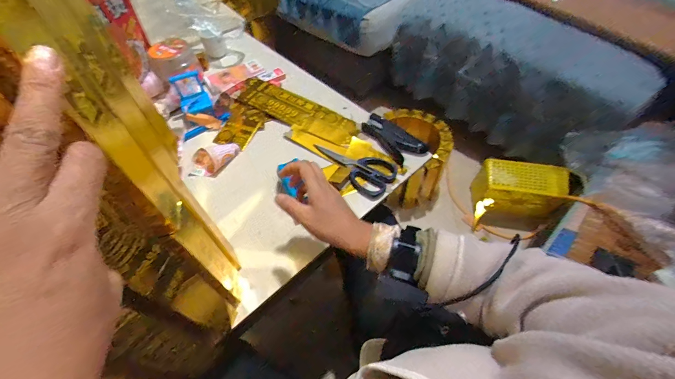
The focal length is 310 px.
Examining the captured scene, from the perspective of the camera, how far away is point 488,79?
3.646 feet

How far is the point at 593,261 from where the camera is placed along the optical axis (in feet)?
2.432

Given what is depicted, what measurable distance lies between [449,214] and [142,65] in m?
1.058

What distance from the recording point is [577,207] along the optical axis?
82.1 centimetres

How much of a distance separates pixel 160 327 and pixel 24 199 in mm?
239

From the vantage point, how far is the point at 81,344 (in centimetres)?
14.3

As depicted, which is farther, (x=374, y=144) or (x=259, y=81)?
(x=259, y=81)

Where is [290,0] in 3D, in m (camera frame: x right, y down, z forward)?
(-0.210, -0.840, 1.362)

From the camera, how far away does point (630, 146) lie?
0.842m

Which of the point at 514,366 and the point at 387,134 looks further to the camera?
the point at 387,134

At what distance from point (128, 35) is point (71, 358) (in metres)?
0.800

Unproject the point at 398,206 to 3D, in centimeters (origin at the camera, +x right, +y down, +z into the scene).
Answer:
(22.7, 6.5, 114.5)

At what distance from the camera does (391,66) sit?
1311mm

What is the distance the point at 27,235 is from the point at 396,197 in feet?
3.440

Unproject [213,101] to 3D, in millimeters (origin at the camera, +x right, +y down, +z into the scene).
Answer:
(-297, -211, 734)

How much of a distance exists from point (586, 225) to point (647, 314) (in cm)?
66.6

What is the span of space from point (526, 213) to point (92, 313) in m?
1.159

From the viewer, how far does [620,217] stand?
716 mm

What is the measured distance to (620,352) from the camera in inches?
7.11

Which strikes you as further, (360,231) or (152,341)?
(360,231)

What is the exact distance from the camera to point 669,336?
174 millimetres

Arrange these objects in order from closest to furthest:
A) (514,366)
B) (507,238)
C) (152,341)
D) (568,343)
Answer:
1. (568,343)
2. (514,366)
3. (152,341)
4. (507,238)

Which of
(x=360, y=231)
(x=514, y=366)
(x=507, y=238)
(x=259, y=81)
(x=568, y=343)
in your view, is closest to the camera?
(x=568, y=343)
